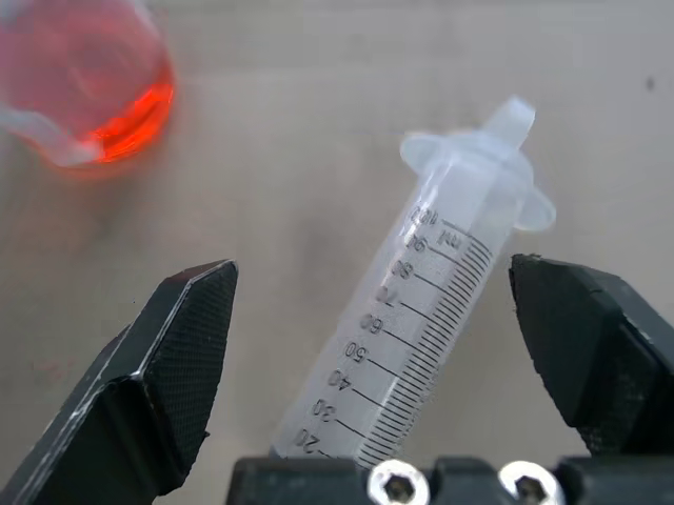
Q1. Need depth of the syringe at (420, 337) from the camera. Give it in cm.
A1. 12.1 centimeters or so.

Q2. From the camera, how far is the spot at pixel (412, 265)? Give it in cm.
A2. 12.4 centimeters or so.

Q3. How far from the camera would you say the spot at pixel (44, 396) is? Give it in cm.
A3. Roughly 13.3 centimeters.

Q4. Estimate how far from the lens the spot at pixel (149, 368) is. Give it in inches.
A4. It's about 2.4 inches away.

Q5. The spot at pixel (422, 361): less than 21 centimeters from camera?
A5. yes

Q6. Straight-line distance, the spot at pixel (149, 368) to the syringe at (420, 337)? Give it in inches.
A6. Somewhere around 3.1 inches.

